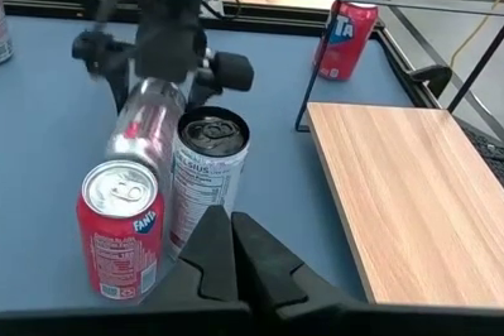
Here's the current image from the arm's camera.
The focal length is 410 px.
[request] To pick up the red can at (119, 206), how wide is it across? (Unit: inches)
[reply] 2.4 in
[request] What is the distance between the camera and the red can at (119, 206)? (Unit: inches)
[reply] 11.4 in
